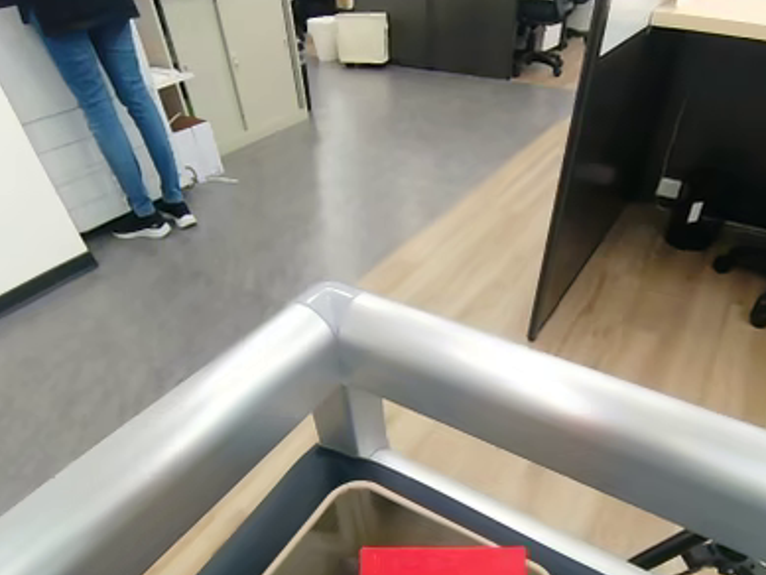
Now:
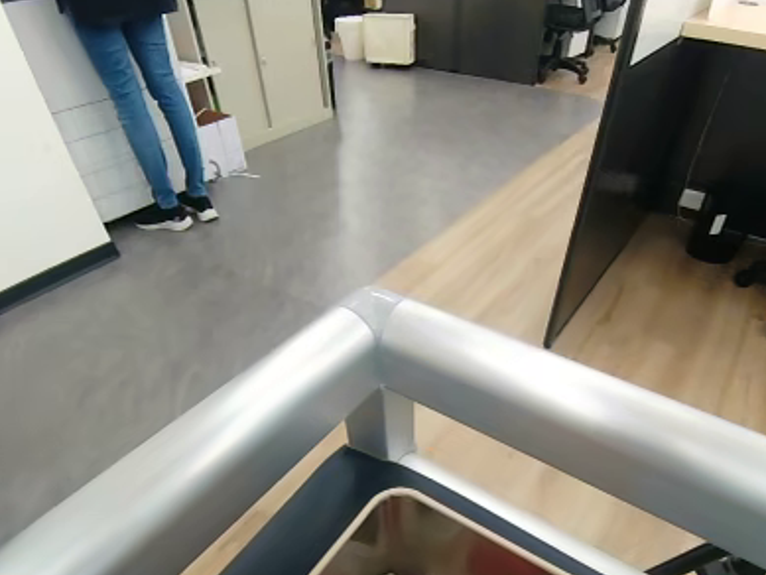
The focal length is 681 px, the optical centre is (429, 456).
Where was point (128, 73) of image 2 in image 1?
[98, 82]
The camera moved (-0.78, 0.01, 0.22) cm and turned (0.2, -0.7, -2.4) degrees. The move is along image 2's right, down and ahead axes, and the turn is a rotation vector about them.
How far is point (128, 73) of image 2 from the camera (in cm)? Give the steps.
Same point in image 1: (98, 82)
Lens distortion: small
With the camera's turn undone = (98, 82) rotated by (-0.2, 0.7, 2.4) degrees = (125, 74)
Parallax in x = 125 - 128 = -3 px, too small to triangulate
Depth by eye ~ 165.8 cm
